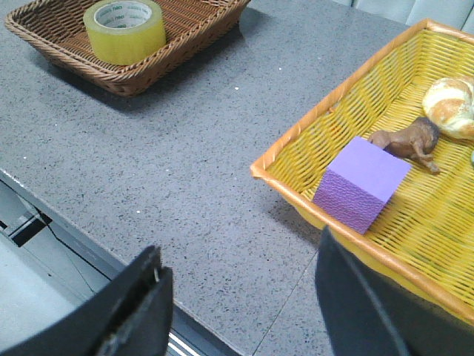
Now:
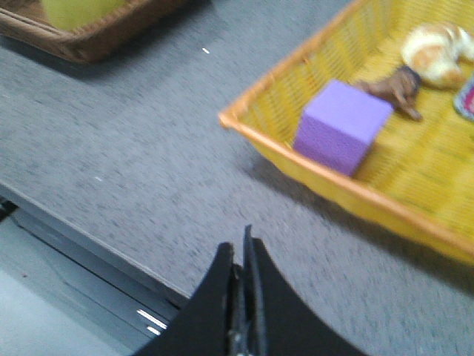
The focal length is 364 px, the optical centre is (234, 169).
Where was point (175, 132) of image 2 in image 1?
[207, 170]
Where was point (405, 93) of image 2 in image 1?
[424, 147]
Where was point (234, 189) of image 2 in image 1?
[259, 230]
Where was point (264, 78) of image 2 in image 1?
[291, 128]
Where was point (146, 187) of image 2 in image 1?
[180, 223]
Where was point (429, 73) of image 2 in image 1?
[448, 127]
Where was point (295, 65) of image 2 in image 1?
[321, 116]
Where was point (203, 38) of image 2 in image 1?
[234, 74]
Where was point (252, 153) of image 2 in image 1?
[276, 197]
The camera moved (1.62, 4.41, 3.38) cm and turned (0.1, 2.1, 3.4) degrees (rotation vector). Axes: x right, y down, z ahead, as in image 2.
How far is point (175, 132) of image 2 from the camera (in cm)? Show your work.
Match in image 1: (207, 170)
Lens distortion: small
Without the rotation = (207, 170) rotated by (-0.1, -2.1, -3.4) degrees = (194, 173)
Parallax in y = 173 - 132 = 41 px
Pixels from centre = 173 - 169 = 4 px
Depth = (focal length × move down - pixels from centre × move ahead) / parallax = (364 × 4.41 - 4 × 3.38) / 41 = (1605.24 - 13.52) / 41 = 1591.72 / 41 = 38.8 cm
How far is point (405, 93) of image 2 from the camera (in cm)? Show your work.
Match in image 1: (424, 147)
Lens distortion: small
Without the rotation = (424, 147) rotated by (-0.1, -2.1, -3.4) degrees = (406, 137)
Parallax in y = 137 - 93 = 44 px
Pixels from centre = 137 - 169 = -32 px
Depth = (focal length × move down - pixels from centre × move ahead) / parallax = (364 × 4.41 - (-32) × 3.38) / 44 = (1605.24 - (-108.16)) / 44 = 1713.4 / 44 = 38.9 cm
